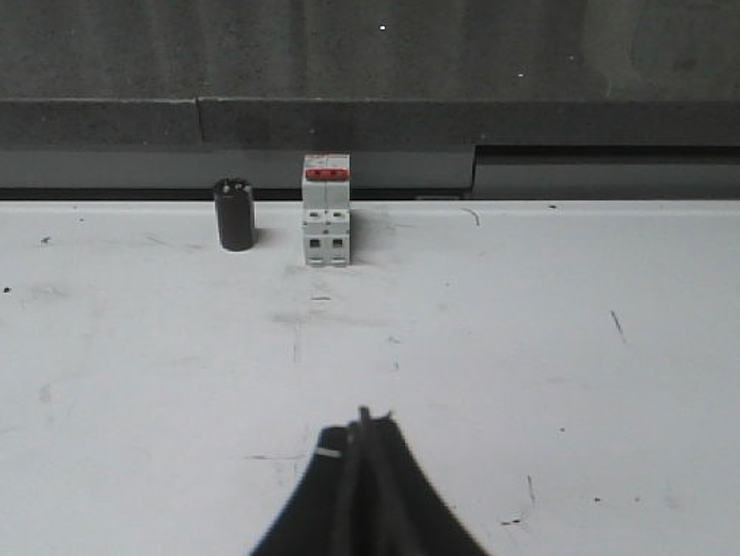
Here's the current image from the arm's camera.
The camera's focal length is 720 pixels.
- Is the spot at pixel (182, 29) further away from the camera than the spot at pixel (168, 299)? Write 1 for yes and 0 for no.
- 1
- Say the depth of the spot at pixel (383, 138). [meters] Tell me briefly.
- Maybe 0.588 meters.
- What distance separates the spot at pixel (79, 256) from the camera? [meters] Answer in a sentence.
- The spot at pixel (79, 256) sits about 0.560 meters away.
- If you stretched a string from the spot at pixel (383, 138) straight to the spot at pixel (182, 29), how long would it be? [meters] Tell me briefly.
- Looks like 0.248 meters.
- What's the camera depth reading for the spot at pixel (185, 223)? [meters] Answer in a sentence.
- It's about 0.599 meters away.
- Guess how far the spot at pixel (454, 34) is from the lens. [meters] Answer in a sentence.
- I'd say 0.683 meters.
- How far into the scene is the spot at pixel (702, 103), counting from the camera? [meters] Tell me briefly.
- About 0.567 meters.
